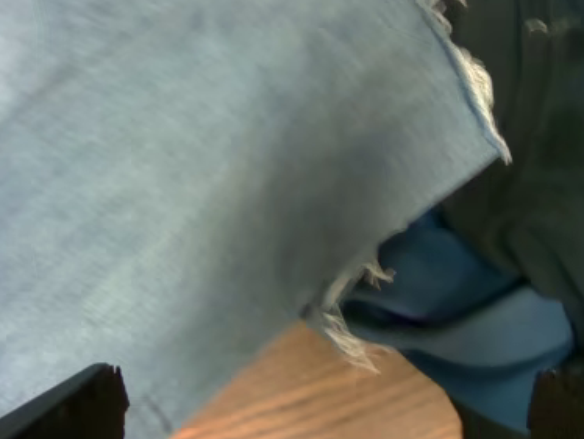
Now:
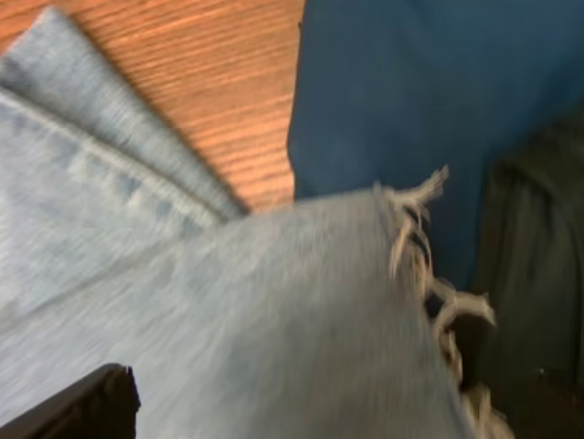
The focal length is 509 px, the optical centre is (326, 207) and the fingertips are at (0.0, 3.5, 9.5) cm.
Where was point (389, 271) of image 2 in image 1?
out of view
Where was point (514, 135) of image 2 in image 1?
out of view
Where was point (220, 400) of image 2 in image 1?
[255, 124]
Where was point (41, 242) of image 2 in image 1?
[83, 1]
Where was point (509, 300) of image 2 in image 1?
[472, 0]
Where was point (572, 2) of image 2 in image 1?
out of view
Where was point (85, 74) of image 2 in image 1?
out of view
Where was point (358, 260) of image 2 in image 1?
out of view
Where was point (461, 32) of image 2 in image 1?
out of view
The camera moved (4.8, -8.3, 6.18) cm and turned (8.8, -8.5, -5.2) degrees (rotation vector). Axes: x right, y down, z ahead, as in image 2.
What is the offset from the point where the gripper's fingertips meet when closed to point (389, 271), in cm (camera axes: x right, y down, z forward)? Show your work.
In image 1: out of view, so can't triangulate
Depth ≈ 17.0 cm
Right of the camera = (x − centre x) × depth ÷ focal length = (389 − 326) × 17.0 ÷ 509 = 2.1 cm
Down from the camera = (y − centre y) × depth ÷ focal length = (271 − 207) × 17.0 ÷ 509 = 2.1 cm
From the fingertips = (right, down, depth) − fingertips = (2.1, 2.1, 17.0) − (0.0, 3.5, 9.5) = (2.1, -1.4, 7.5) cm
If I closed now, would that point be between the fingertips? no
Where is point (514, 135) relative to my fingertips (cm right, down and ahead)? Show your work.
In image 1: out of view, so can't triangulate
Depth ≈ 18.0 cm
Right of the camera = (x − centre x) × depth ÷ focal length = (514 − 326) × 18.0 ÷ 509 = 6.6 cm
Down from the camera = (y − centre y) × depth ÷ focal length = (135 − 207) × 18.0 ÷ 509 = -2.5 cm
From the fingertips = (right, down, depth) − fingertips = (6.6, -2.5, 18.0) − (0.0, 3.5, 9.5) = (6.6, -6.0, 8.5) cm
If I closed now, would that point be between the fingertips? no
